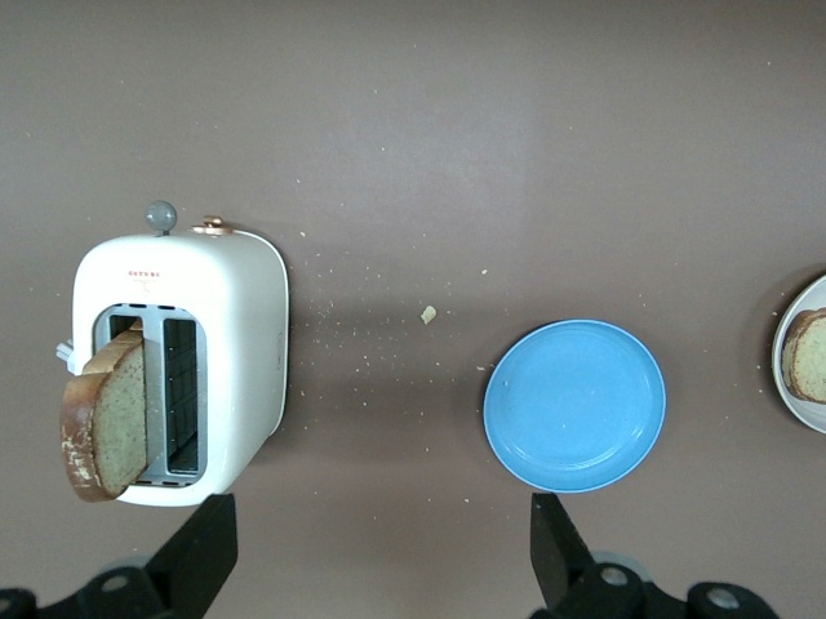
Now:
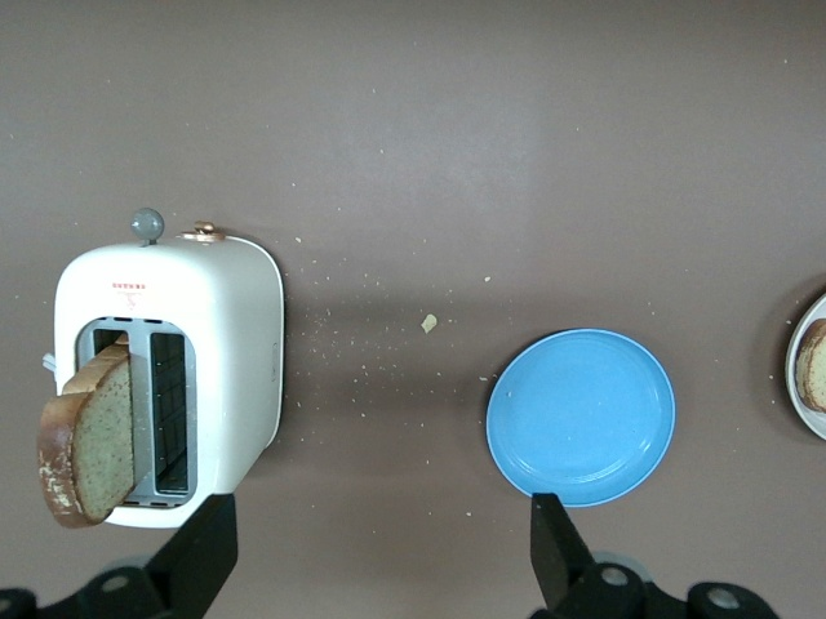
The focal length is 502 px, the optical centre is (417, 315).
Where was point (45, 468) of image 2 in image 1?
[67, 442]
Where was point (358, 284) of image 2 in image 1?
[360, 277]
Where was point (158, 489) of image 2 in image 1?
[169, 469]
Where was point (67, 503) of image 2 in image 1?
[87, 476]
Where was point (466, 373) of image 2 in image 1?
[464, 363]
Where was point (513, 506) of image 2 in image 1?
[510, 493]
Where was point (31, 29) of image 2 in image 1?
[48, 32]
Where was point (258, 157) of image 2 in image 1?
[264, 155]
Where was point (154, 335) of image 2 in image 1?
[167, 321]
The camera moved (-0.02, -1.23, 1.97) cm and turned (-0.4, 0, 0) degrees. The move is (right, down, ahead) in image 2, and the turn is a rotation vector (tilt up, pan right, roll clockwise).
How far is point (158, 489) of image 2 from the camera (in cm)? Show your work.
Match in image 1: (169, 469)
Lens distortion: small
With the camera's turn undone = (169, 469) rotated by (0.4, 0, 0) degrees = (170, 465)
Parallax in y = 465 - 489 = -24 px
Pixels from centre = 465 - 315 = 150 px
Depth = (focal length * move down - pixels from centre * move ahead) / parallax = (502 * (-1.23) - 150 * 1.97) / (-24) = (-617.46 - 295.5) / (-24) = -912.96 / (-24) = 38.0 cm
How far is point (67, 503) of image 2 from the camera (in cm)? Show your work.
Match in image 1: (87, 476)
Lens distortion: small
With the camera's turn undone = (87, 476) rotated by (0.4, 0, 0) degrees = (88, 472)
Parallax in y = 472 - 503 = -31 px
Pixels from centre = 472 - 315 = 157 px
Depth = (focal length * move down - pixels from centre * move ahead) / parallax = (502 * (-1.23) - 157 * 1.97) / (-31) = (-617.46 - 309.29) / (-31) = -926.75 / (-31) = 29.9 cm
